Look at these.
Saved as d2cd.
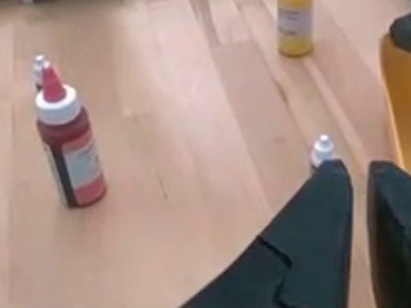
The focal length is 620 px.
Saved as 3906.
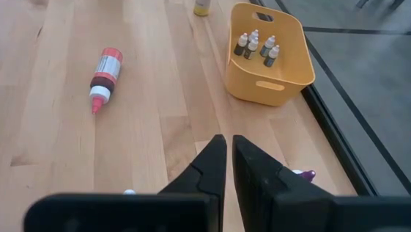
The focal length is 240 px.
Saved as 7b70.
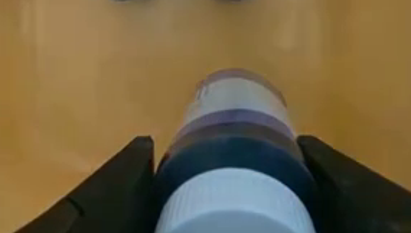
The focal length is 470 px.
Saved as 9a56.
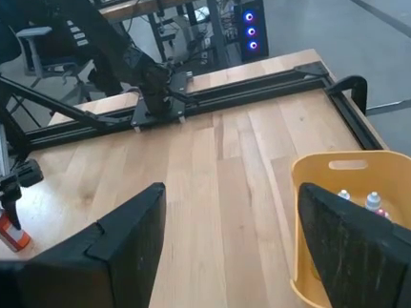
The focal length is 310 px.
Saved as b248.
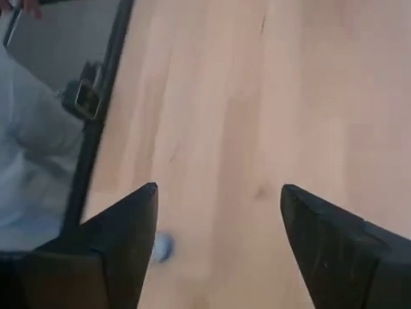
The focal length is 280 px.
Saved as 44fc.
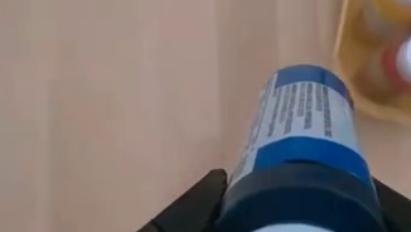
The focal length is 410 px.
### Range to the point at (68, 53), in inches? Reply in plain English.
From the viewpoint of this photo, the point at (68, 53) is 13.5 inches away.

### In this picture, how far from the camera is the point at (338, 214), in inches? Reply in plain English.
From the lens, the point at (338, 214) is about 2.7 inches away.

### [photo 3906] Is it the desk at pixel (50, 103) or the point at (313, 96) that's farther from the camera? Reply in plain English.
Between the desk at pixel (50, 103) and the point at (313, 96), the one lying at greater depth is the point at (313, 96).

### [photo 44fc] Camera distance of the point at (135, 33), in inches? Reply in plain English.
The camera is separated from the point at (135, 33) by 13.4 inches.

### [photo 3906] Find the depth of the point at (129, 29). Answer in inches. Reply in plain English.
The camera sees the point at (129, 29) at a depth of 18.7 inches.

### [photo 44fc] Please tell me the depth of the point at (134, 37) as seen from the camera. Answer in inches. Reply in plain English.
The distance between the lens and the point at (134, 37) is 13.4 inches.

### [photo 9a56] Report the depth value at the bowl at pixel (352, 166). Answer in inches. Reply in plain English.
The estimated depth of the bowl at pixel (352, 166) from the camera is 16.6 inches.

